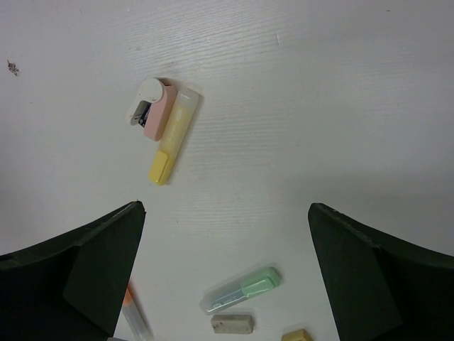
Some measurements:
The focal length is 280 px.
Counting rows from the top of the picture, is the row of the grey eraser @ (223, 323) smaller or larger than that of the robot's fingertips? Larger
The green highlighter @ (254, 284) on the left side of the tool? Nope
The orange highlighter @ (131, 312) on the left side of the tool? Yep
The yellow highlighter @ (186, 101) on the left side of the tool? Yep
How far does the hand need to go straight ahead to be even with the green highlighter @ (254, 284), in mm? ~30 millimetres
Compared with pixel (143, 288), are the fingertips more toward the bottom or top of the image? Top
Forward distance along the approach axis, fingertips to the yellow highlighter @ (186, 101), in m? ~0.164 metres
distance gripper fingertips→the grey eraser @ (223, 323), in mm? ~277 millimetres
